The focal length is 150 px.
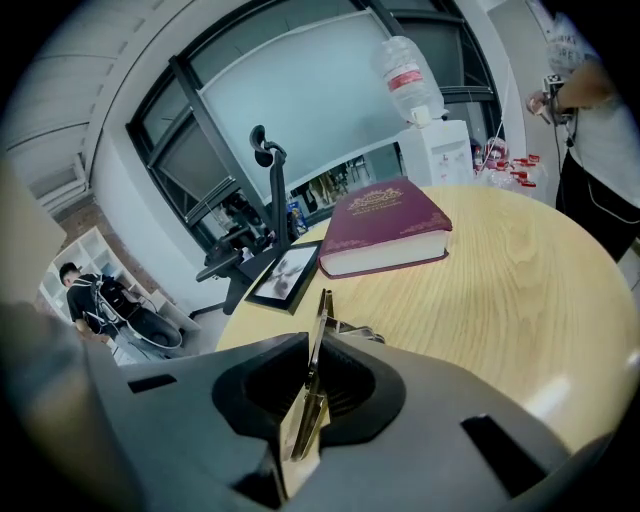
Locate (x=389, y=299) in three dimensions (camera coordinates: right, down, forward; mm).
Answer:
(72, 42, 143)

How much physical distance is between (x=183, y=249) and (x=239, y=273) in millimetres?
1245

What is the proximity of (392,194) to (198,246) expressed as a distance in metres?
1.94

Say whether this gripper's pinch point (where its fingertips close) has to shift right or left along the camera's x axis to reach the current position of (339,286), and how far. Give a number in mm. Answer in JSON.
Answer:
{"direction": "right", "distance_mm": 34}

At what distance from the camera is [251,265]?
1.08 metres

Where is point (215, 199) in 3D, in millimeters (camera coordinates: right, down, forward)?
(-965, -553, 1216)

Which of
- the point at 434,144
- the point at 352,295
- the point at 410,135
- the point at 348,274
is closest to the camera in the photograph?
the point at 352,295

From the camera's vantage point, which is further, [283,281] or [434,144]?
[434,144]

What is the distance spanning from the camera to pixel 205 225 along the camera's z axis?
1.59m

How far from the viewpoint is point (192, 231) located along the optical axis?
1.42 m

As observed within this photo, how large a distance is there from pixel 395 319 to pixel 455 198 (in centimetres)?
24.9

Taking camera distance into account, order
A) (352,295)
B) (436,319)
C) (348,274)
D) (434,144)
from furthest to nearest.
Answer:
(434,144) > (348,274) > (352,295) > (436,319)

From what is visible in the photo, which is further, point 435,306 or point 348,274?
point 348,274

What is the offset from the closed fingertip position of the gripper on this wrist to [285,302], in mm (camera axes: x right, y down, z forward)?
(-37, 7, 92)

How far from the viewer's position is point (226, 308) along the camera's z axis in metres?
0.73

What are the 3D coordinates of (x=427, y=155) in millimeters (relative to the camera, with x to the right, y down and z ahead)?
(500, -471, 527)

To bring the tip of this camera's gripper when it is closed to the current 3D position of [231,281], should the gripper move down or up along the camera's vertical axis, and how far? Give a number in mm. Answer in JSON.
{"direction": "down", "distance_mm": 112}

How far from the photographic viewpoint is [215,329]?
57.17 inches

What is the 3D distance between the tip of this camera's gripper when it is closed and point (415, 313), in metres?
0.10

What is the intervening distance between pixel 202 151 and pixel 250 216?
807 millimetres

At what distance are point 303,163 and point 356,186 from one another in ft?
1.82

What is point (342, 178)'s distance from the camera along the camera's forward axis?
4.319 ft

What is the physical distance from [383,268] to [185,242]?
6.224ft

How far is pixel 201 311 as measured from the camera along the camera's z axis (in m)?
1.79

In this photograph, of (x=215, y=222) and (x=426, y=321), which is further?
(x=215, y=222)

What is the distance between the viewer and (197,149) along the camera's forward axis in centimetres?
101.9

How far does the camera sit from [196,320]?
5.787ft
